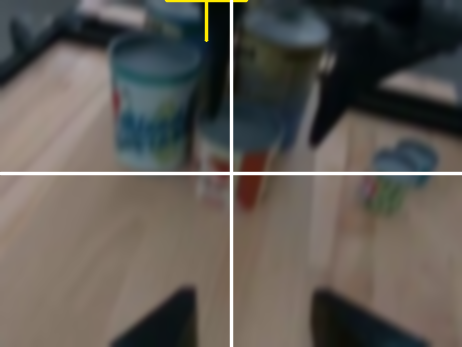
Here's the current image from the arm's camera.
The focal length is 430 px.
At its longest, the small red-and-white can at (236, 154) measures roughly 8.3 centimetres.
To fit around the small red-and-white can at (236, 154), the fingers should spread 5.6 centimetres.
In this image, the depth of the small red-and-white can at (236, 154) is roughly 29.1 centimetres.
